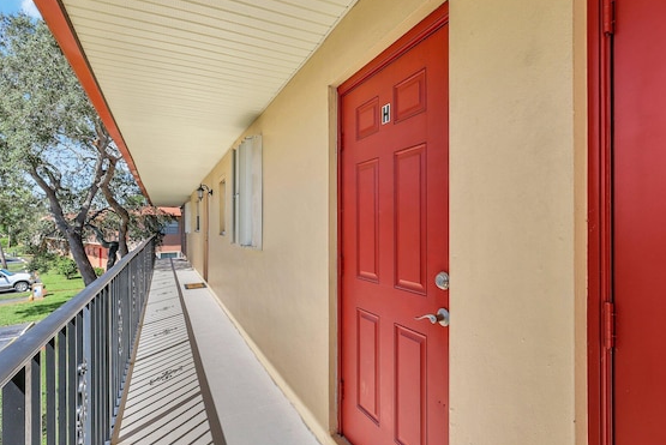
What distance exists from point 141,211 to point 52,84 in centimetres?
622

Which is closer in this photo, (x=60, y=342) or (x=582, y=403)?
(x=582, y=403)

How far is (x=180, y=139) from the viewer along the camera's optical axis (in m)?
4.39

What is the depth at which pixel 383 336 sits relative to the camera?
5.70 ft

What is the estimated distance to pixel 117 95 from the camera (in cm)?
284

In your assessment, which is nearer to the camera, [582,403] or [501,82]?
[582,403]

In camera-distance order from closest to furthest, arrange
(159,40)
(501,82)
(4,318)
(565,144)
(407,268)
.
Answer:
(565,144) < (501,82) < (407,268) < (159,40) < (4,318)

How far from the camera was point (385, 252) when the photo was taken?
172cm

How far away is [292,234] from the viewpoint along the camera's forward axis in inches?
105

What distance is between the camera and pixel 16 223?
11687mm

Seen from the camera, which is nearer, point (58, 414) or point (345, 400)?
point (58, 414)

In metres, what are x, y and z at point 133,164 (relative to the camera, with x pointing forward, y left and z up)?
(5.40, 3.13, 0.91)

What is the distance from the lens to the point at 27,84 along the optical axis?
377 inches

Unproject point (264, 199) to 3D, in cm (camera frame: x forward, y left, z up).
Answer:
(327, 65, 22)

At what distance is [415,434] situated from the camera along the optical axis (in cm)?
152

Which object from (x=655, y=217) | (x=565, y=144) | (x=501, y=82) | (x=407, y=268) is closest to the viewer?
(x=655, y=217)

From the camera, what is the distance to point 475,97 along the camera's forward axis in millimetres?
1156

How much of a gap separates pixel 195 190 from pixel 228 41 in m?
8.33

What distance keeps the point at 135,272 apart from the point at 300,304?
2.58m

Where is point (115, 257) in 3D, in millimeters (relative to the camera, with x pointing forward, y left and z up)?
(13036, 8243, -1317)

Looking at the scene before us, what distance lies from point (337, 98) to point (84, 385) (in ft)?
6.39

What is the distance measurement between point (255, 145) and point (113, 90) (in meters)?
1.24

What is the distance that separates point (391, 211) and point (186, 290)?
269 inches
